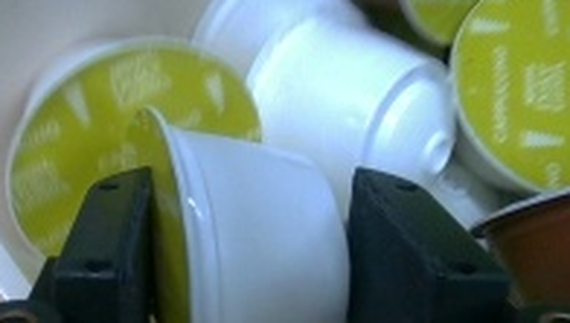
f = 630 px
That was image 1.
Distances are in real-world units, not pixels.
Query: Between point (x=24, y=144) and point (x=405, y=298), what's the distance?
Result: ~7.4 centimetres
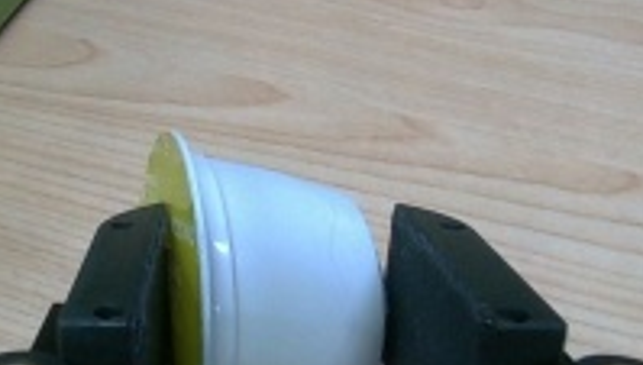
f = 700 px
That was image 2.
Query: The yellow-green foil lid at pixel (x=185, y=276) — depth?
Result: ~8.7 centimetres
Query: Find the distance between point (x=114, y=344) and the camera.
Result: ~6.7 centimetres
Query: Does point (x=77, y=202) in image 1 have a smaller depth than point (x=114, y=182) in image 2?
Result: yes
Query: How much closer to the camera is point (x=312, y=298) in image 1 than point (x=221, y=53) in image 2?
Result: 9.3 centimetres
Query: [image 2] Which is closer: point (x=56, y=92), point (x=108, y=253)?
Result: point (x=108, y=253)
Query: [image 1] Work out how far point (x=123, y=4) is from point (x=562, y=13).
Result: ~9.8 centimetres
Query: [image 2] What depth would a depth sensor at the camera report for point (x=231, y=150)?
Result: ~16.4 centimetres
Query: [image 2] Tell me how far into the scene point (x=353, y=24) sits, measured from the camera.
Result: ~20.1 centimetres
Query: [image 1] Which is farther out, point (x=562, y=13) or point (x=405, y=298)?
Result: point (x=562, y=13)
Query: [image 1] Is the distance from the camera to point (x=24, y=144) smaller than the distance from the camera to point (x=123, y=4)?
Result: yes
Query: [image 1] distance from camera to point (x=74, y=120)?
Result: ~10.4 centimetres
